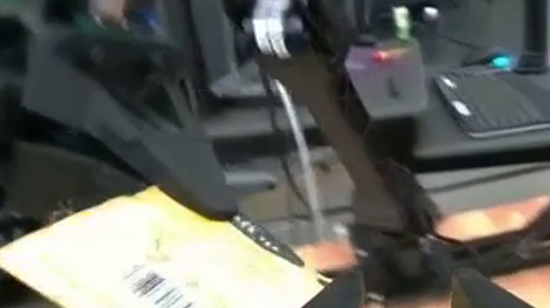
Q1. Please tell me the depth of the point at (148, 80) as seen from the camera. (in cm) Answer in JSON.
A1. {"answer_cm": 21.0}

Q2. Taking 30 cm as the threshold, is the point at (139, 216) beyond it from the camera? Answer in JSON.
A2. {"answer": false}

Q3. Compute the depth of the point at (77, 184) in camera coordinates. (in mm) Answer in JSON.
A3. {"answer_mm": 212}

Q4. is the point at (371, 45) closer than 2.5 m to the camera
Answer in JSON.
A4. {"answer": true}

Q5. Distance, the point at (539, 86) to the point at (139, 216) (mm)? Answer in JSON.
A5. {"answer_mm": 1042}

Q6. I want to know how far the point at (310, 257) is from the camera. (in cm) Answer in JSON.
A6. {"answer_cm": 77.1}

